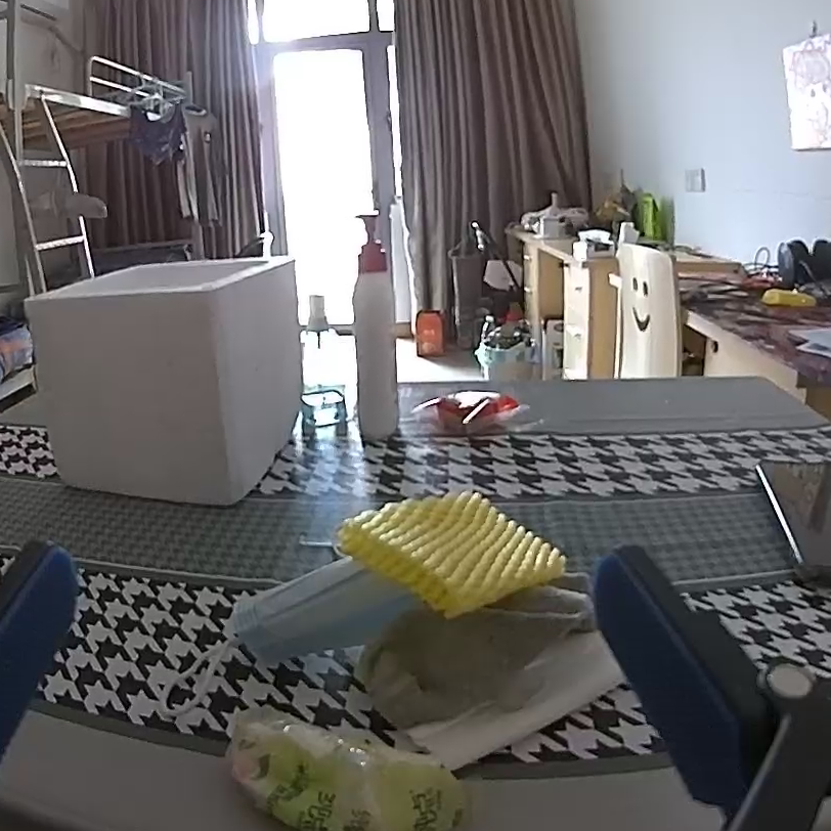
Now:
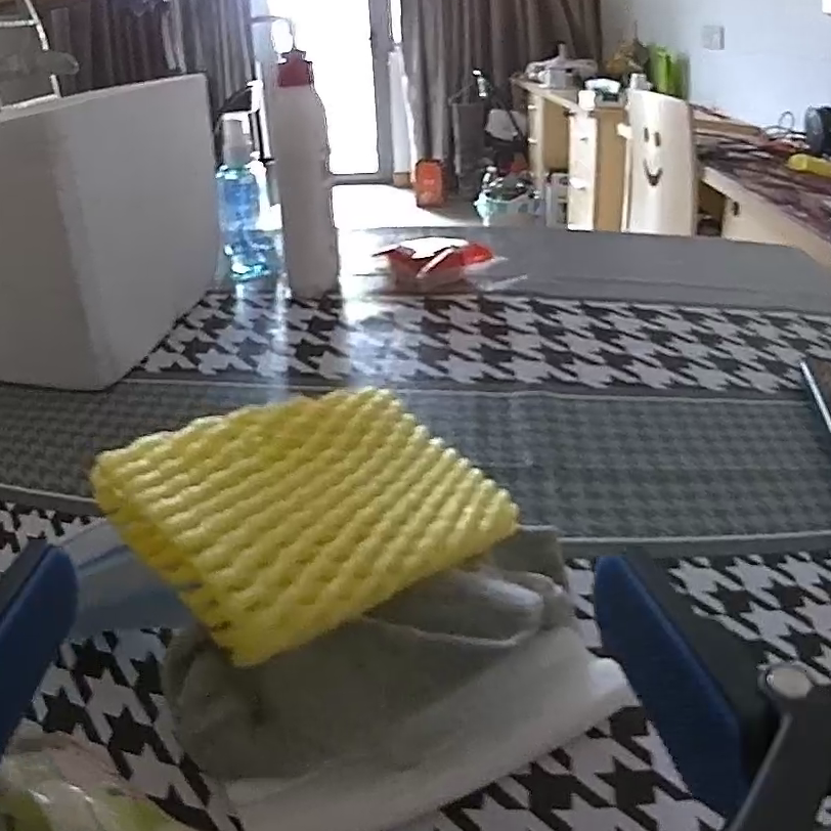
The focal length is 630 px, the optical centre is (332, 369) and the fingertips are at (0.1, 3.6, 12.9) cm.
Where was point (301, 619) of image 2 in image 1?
[475, 595]
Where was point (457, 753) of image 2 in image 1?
[546, 699]
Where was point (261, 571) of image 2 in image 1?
[452, 571]
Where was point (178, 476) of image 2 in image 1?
[393, 530]
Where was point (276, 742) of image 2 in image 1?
[440, 697]
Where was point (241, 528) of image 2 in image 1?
[435, 553]
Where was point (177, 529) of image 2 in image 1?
[406, 552]
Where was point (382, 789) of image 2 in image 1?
[504, 722]
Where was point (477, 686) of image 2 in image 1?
[556, 652]
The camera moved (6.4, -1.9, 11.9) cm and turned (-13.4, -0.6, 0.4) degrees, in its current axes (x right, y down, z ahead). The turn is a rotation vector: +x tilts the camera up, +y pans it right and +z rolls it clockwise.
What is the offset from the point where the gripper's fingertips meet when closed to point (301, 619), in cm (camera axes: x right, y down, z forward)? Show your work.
Same point in image 1: (475, 595)
Lens distortion: large, but it has little effect on this depth
Corrected for the turn = (475, 595) rotated by (13.4, 0.6, -0.4) degrees = (475, 438)
Shift in y = 438 - 619 = -181 px
Pixels from centre = 438 - 369 = 69 px
Depth = (focal length * move down - pixels from centre * move ahead) / shift = (630 * (-1.9) - 69 * 11.9) / (-181) = (-1197 - 821.1) / (-181) = -2018.1 / (-181) = 11.1 cm
Right of the camera: about -0.6 cm
Down from the camera: about 4.7 cm
Offset = (right, down, depth) - fingertips = (-0.6, 4.7, 11.1) - (0.1, 3.6, 12.9) = (-0.7, 1.1, -1.8) cm
Between the fingers? yes
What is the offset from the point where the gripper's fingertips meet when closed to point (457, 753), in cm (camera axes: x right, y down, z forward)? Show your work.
Same point in image 1: (546, 699)
Lens distortion: large, but it has little effect on this depth
Corrected for the turn = (546, 699) rotated by (13.4, 0.6, -0.4) degrees = (536, 528)
Shift in y = 528 - 753 = -225 px
Pixels from centre = 528 - 369 = 159 px
Depth = (focal length * move down - pixels from centre * move ahead) / shift = (630 * (-1.9) - 159 * 11.9) / (-225) = (-1197 - 1892.1) / (-225) = -3089.1 / (-225) = 13.7 cm
Right of the camera: about 3.2 cm
Down from the camera: about 9.8 cm
Offset = (right, down, depth) - fingertips = (3.2, 9.8, 13.7) - (0.1, 3.6, 12.9) = (3.1, 6.2, 0.8) cm
Between the fingers? no
